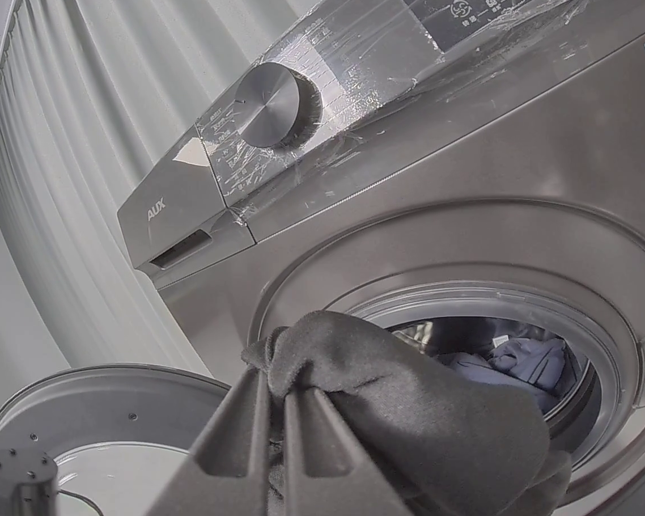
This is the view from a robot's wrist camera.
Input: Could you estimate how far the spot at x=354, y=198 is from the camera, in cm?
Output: 19.9 centimetres.
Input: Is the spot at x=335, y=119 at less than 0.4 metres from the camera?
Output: yes
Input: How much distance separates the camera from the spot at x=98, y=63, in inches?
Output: Looks like 33.4 inches.
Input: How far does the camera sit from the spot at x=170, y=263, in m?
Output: That's 0.318 metres.
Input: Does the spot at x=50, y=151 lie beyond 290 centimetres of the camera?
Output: no
